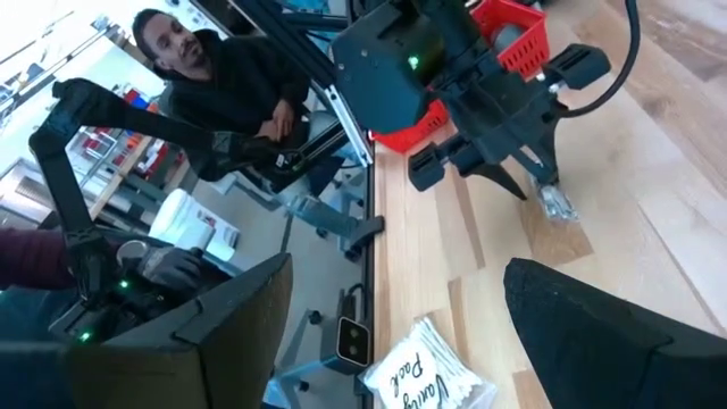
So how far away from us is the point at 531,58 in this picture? 44.3 centimeters
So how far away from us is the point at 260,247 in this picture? 274.8 centimeters
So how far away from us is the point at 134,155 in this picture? 311.0 centimeters
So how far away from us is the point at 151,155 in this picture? 329.8 centimeters
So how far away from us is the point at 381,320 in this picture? 41.0 centimeters
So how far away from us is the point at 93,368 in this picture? 3.9 centimeters
